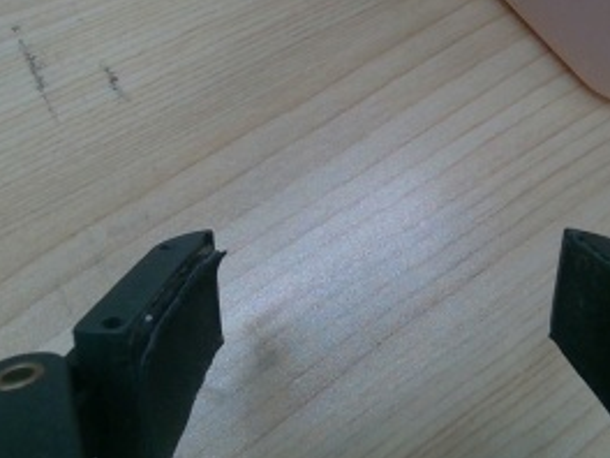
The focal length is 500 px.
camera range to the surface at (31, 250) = 14.8 cm
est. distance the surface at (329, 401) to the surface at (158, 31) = 13.1 cm
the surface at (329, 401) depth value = 12.9 cm
